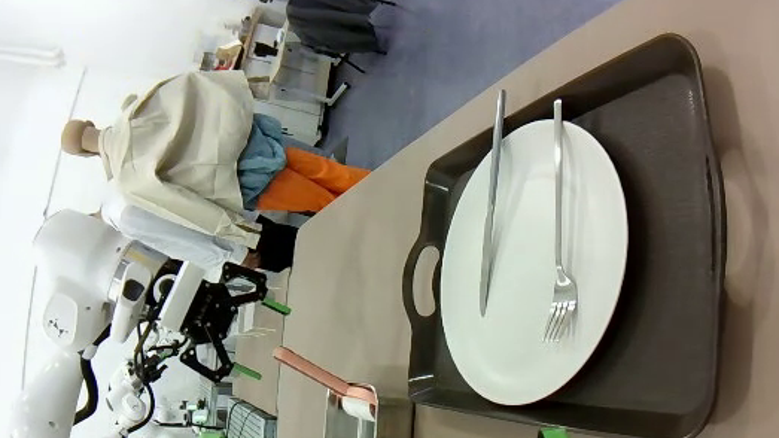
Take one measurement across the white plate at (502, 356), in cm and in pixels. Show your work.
True span ≈ 21.9 cm
Edge pixels: (505, 404), (554, 163)
Span in the image = √((554 − 505)² + (404 − 163)²) = 246 px
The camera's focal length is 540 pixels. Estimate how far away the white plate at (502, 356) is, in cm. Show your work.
Distance = focal length × true span ÷ span in the image = 540 × 21.9 ÷ 246 = 48.1 cm
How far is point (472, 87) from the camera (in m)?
2.237
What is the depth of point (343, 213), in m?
1.021
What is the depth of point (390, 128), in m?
2.978
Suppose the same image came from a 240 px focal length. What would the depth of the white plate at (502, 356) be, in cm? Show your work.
Distance = focal length × true span ÷ span in the image = 240 × 21.9 ÷ 246 = 21.4 cm
